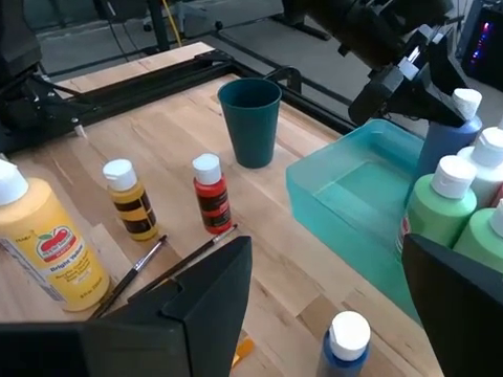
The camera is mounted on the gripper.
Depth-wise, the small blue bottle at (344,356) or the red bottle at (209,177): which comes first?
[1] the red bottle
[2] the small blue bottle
2
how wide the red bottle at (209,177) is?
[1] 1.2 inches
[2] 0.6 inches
1
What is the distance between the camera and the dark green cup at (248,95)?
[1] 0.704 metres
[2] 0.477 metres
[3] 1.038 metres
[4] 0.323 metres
2
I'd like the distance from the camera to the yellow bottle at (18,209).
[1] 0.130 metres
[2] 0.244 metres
2
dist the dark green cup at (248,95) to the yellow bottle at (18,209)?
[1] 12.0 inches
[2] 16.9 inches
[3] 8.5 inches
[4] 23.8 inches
1
